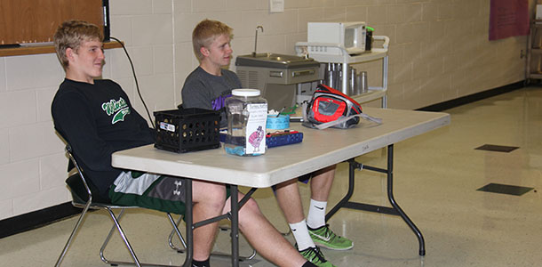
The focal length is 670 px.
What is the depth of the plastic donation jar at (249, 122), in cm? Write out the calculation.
Edges: (247, 88), (245, 156)
Actual size ≈ 21.8 cm
Apparent size = √((247 − 245)² + (156 − 88)²) = 68 px
Distance from the camera = focal length × actual size ÷ apparent size = 670 × 21.8 ÷ 68 = 214.8 cm
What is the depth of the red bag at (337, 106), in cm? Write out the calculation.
Edges: (312, 95), (379, 122)
Actual size ≈ 29.7 cm
Apparent size = √((379 − 312)² + (122 − 95)²) = 72 px
Distance from the camera = focal length × actual size ÷ apparent size = 670 × 29.7 ÷ 72 = 276.4 cm
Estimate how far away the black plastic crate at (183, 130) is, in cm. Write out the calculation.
Edges: (154, 131), (219, 129)
Actual size ≈ 21.6 cm
Apparent size = √((219 − 154)² + (131 − 129)²) = 65 px
Distance from the camera = focal length × actual size ÷ apparent size = 670 × 21.6 ÷ 65 = 222.6 cm
